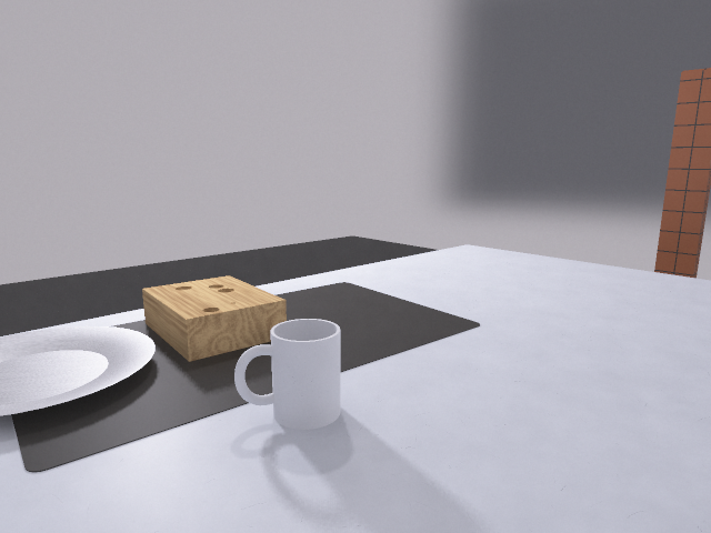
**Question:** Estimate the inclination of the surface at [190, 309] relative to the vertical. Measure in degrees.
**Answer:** 90°

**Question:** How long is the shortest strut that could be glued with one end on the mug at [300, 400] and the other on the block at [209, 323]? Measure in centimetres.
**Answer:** 16.3 centimeters

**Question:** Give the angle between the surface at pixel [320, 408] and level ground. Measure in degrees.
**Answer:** 90°

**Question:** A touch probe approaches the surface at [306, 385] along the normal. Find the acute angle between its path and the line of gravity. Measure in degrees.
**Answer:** 90°

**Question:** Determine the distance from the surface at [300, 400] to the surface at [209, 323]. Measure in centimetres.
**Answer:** 22.3 centimeters

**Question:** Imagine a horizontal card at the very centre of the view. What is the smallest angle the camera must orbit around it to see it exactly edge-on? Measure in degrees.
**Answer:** 12°

